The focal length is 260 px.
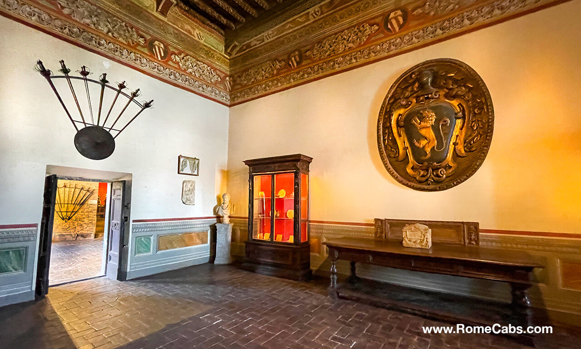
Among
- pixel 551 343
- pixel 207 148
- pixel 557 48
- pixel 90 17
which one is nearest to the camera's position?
pixel 551 343

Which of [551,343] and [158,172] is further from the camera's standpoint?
[158,172]

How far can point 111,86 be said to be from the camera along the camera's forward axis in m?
5.06

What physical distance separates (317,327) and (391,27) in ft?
17.1

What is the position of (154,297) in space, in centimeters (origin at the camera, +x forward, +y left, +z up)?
(412, 212, -192)

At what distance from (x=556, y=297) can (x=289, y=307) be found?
11.7ft

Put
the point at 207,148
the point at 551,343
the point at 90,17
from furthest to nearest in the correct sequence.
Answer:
the point at 207,148 → the point at 90,17 → the point at 551,343

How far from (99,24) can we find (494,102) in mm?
7011

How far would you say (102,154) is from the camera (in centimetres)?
485

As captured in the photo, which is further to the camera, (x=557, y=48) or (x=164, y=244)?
(x=164, y=244)

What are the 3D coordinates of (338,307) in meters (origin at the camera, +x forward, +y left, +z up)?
(3.75, -0.69, -1.89)

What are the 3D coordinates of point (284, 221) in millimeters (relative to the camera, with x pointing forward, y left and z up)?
(5578, 129, -985)

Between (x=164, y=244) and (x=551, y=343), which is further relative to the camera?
(x=164, y=244)

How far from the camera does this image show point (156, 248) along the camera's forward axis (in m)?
5.61

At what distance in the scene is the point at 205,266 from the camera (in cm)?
609

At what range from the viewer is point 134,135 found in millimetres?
5340

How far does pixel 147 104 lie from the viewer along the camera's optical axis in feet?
17.1

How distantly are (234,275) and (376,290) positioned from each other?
9.09 ft

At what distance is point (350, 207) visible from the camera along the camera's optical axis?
517 centimetres

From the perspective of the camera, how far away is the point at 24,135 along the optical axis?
161 inches

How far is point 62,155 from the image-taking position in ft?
14.6

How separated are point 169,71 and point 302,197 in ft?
13.7

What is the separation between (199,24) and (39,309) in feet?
20.9
